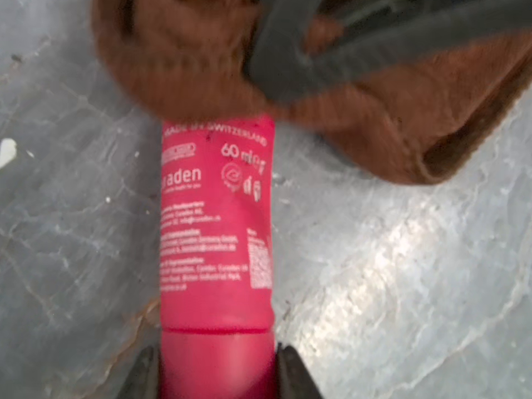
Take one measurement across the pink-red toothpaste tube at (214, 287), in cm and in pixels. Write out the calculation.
Real span ≈ 2.7 cm
Opposite edges: (160, 288), (271, 286)
Apparent span = √((271 − 160)² + (288 − 286)²) = 111 px
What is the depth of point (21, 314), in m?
0.11
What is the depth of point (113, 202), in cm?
12.1
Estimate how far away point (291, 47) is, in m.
0.09
